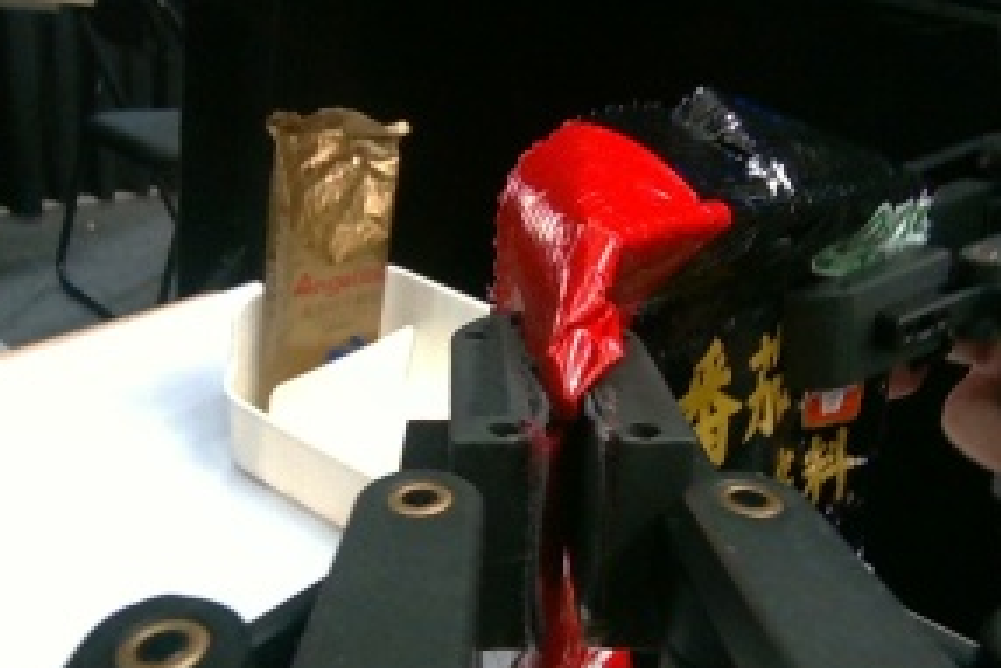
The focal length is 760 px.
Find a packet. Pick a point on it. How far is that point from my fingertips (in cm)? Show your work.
Where the fingertips would meet: pixel (534, 407), depth ≈ 11.4 cm
Packet: pixel (337, 152), depth ≈ 38.9 cm
Ahead = object depth - fingertip depth = 38.9 - 11.4 = 27.5 cm
Right of the fingertips ≈ -7.7 cm
Down from the fingertips ≈ -11.3 cm
Straight-line distance = sqrt(ahead^2 + right^2 + down^2) = sqrt(27.5^2 + (-7.7)^2 + (-11.3)^2) = 30.7 cm
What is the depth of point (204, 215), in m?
1.500
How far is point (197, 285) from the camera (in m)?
1.586
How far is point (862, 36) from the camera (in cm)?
77.2
